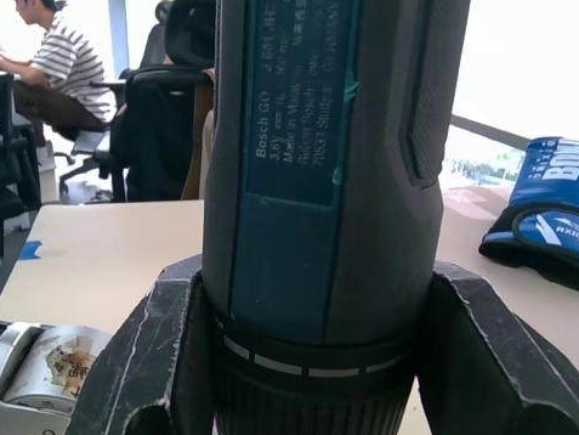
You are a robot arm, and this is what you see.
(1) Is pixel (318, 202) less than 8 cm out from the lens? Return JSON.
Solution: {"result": true}
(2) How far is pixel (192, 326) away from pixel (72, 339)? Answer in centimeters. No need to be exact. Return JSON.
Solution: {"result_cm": 19}
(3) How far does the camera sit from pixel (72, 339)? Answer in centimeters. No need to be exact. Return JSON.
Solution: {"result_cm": 23}
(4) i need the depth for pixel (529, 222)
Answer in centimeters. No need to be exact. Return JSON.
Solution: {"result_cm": 53}
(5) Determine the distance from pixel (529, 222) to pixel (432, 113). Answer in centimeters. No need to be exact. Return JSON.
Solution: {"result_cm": 52}
